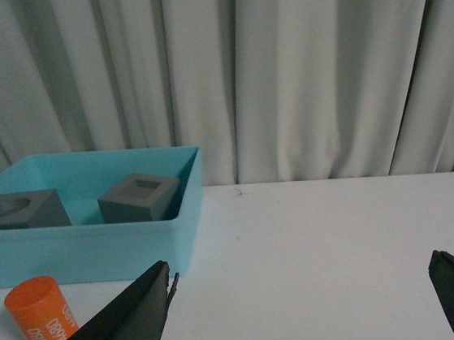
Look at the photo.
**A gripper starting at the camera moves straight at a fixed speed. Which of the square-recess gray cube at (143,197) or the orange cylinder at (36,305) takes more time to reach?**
the square-recess gray cube

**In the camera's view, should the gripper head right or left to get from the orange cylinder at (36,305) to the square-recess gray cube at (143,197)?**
right

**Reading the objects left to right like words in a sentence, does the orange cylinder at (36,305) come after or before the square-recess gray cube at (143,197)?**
before

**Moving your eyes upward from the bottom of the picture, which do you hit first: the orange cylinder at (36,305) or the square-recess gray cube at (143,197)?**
the orange cylinder

